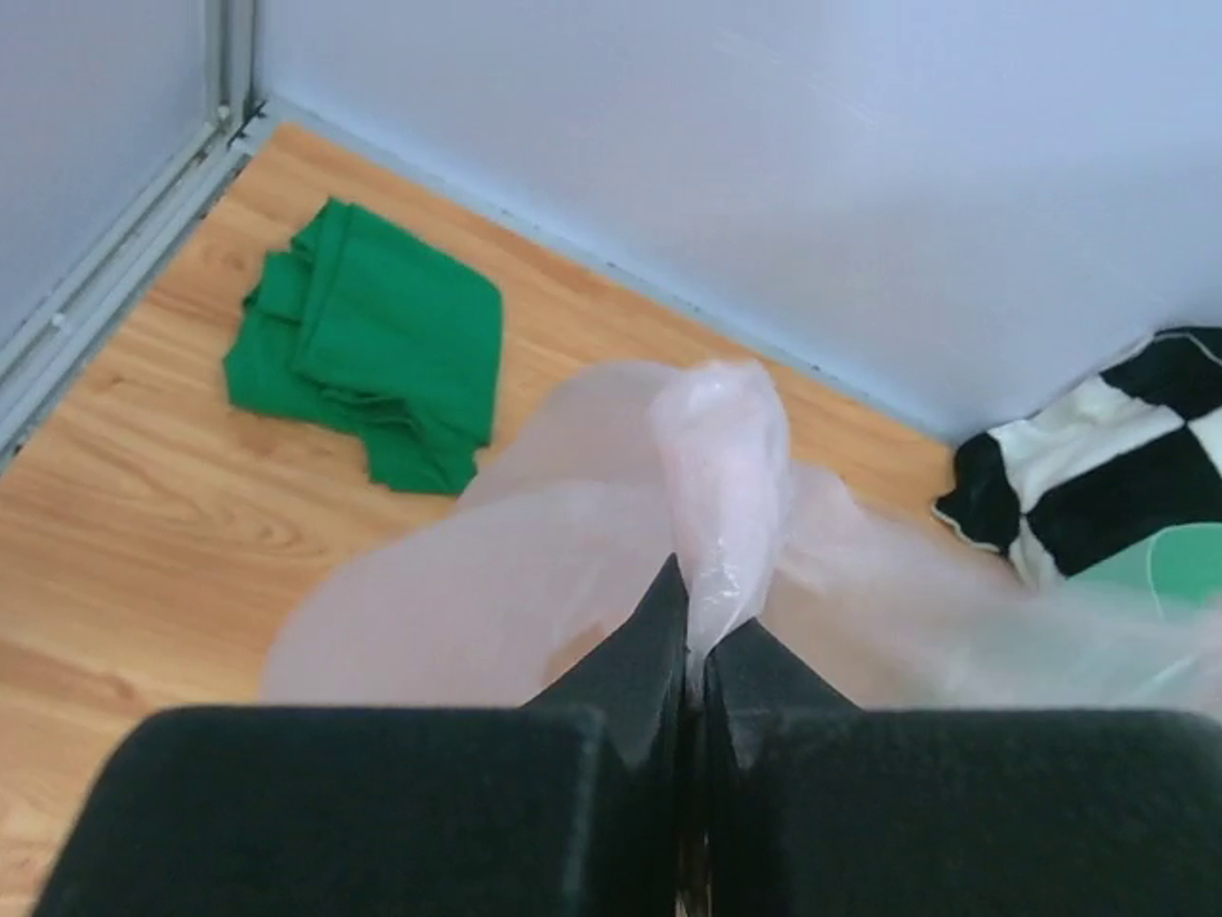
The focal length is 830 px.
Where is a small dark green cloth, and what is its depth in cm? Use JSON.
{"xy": [361, 358], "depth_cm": 55.5}
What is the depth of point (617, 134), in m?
0.657
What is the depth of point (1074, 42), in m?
0.545
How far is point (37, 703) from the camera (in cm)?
42.5
